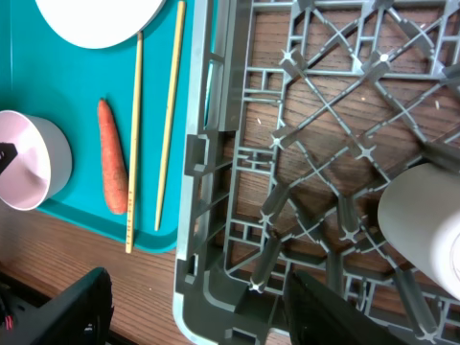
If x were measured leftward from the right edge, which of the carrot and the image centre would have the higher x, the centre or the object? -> the object
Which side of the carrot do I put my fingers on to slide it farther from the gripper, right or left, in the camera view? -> right
